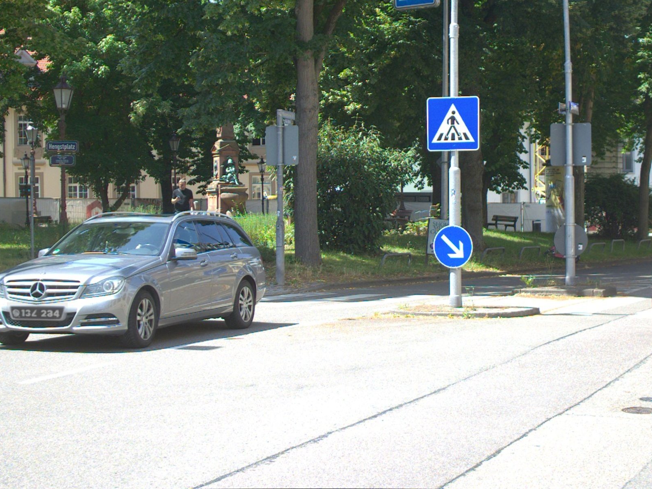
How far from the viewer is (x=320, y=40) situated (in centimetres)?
2821

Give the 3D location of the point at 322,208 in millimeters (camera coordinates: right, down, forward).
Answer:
(-82, -746, 29073)

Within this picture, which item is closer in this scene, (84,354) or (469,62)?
(84,354)

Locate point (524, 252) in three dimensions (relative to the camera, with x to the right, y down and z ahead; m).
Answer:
(5.77, 0.22, 40.65)

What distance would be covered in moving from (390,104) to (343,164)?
17.4 feet

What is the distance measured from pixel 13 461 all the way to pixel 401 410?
337 centimetres

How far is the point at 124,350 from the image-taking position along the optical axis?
14.4 meters

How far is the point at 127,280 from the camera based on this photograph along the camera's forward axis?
14834 mm

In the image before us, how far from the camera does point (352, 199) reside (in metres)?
34.5

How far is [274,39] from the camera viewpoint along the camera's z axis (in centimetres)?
2797

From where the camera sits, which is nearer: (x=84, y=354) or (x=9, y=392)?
(x=9, y=392)

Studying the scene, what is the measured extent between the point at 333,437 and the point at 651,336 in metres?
8.42

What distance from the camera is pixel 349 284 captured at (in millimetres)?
27122

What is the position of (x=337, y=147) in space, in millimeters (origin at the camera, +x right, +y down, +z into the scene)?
(281, -2410, 35045)

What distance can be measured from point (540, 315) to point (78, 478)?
41.0ft

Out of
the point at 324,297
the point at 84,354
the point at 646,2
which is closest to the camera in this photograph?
the point at 84,354

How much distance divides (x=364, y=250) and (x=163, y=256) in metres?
19.6

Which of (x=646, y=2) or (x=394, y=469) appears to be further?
(x=646, y=2)

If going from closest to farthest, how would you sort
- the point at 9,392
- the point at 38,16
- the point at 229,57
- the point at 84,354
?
the point at 9,392 < the point at 84,354 < the point at 229,57 < the point at 38,16

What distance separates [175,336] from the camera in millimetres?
15101

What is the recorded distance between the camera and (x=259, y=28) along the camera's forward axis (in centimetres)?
2886

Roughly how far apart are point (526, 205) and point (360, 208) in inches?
1602

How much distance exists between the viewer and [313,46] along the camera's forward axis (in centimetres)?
2791
